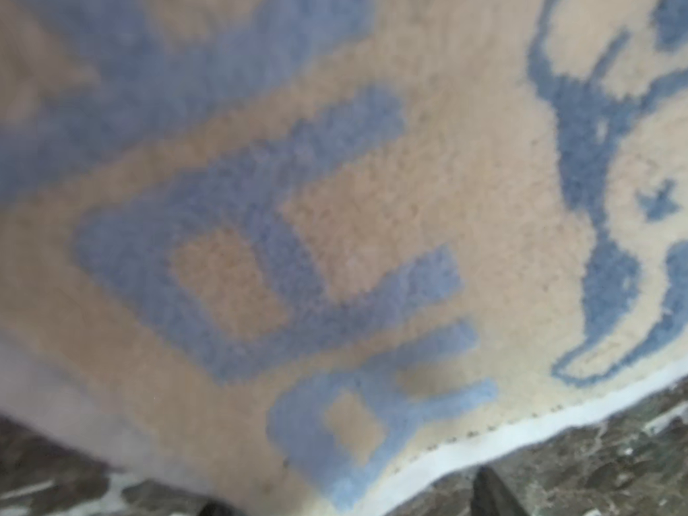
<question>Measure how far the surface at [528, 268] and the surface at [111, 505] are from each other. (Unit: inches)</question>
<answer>3.6 in</answer>
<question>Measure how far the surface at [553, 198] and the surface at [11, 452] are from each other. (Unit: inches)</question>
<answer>3.8 in</answer>
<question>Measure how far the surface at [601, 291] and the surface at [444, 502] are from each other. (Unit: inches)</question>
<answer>3.0 in</answer>
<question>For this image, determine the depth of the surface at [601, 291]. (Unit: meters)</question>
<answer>0.082 m</answer>
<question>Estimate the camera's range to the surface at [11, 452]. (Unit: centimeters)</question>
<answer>7.9 cm</answer>
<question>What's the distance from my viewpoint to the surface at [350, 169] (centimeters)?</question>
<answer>5.7 cm</answer>
